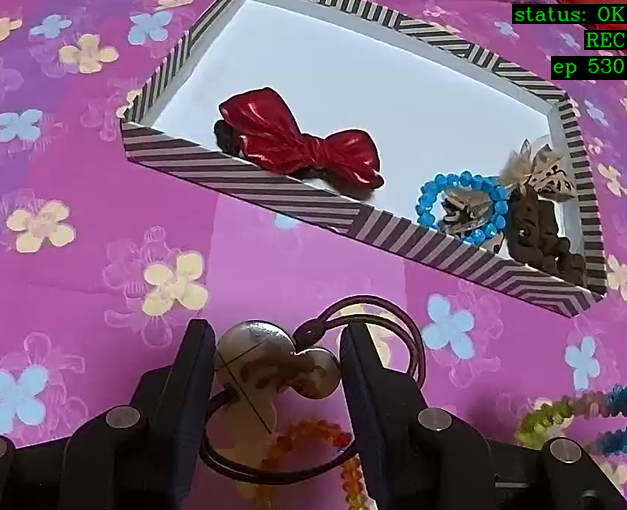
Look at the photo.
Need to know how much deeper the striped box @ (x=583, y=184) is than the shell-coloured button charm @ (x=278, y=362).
19.8 cm
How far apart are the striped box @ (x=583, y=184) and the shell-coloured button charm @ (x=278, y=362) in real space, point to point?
31.6 cm
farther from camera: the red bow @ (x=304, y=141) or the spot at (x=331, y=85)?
The spot at (x=331, y=85)
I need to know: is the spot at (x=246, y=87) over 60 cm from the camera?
No
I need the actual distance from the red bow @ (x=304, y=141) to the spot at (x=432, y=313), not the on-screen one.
12.9 cm
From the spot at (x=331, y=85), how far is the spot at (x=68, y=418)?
29.4 cm
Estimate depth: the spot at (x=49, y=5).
32.3 cm
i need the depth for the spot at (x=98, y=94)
28.3 cm
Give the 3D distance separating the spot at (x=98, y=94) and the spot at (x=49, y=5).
15.8 cm
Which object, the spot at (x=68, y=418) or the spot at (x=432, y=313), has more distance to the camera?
The spot at (x=432, y=313)
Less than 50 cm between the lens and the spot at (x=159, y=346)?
Yes
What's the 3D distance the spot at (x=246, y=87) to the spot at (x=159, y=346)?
20.0 cm
